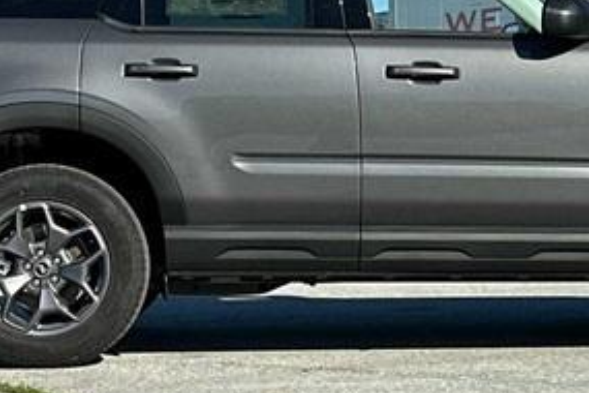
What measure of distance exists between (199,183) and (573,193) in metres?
1.55

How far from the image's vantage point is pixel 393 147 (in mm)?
6346

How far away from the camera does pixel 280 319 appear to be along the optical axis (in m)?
8.25

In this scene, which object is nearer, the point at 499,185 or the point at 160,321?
the point at 499,185

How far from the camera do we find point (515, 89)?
631cm

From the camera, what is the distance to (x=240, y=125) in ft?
20.9

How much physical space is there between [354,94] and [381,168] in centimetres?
33

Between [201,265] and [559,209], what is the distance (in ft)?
4.95

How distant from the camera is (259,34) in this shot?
641 centimetres

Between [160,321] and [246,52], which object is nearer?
[246,52]

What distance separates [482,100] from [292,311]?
2715 millimetres

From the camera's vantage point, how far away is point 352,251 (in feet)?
21.1

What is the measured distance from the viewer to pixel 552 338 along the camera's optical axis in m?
7.24

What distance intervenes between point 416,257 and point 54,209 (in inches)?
59.2

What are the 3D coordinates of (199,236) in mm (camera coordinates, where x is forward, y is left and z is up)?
(6412, 392, -165)

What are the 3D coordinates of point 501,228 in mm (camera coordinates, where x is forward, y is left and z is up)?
(6358, -859, -134)

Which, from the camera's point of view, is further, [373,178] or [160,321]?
[160,321]

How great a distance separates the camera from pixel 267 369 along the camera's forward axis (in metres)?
6.35

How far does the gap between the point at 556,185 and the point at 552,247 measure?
26cm

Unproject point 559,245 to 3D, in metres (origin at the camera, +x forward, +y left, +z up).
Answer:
(6.38, -1.10, -0.20)

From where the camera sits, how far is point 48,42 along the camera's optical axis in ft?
21.0
